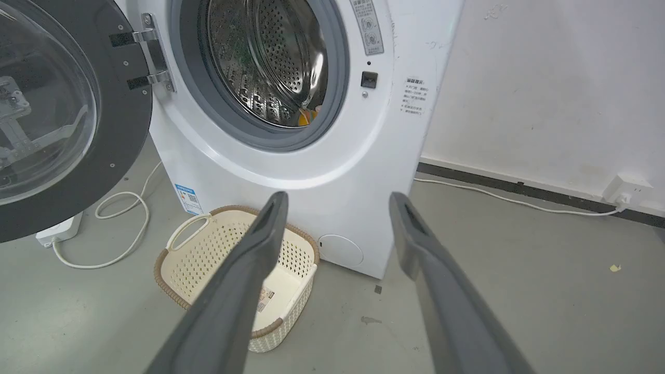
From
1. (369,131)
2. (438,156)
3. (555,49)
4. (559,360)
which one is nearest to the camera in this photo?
(369,131)

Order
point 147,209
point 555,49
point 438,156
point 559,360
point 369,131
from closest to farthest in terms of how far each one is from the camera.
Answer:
point 369,131 < point 559,360 < point 555,49 < point 147,209 < point 438,156

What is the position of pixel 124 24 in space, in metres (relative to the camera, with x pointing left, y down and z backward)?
(0.349, -0.274, -0.411)

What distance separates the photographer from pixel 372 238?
54.0 cm

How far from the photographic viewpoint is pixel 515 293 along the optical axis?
630mm

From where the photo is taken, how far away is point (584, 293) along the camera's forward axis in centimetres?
62.8

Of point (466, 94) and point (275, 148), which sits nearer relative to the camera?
point (275, 148)

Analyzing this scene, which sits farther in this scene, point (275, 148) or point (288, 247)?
point (288, 247)

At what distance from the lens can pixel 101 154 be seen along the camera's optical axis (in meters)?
0.447

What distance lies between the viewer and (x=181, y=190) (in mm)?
711

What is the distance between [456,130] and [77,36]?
976 mm

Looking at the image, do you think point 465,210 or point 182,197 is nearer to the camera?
point 182,197

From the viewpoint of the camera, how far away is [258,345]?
1.487ft

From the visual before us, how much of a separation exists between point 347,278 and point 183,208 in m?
0.587

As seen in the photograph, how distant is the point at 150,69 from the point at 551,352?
3.350 feet

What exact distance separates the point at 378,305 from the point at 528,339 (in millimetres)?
339

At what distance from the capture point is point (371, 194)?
18.53 inches

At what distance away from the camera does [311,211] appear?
559 mm

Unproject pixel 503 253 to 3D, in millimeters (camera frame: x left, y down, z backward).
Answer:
(-509, 198, -729)

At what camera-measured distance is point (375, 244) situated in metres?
0.548

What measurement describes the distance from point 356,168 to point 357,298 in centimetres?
35.2

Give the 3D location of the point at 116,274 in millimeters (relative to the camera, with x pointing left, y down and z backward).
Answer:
(558, 231, -641)

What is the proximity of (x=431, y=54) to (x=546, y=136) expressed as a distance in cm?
74.4
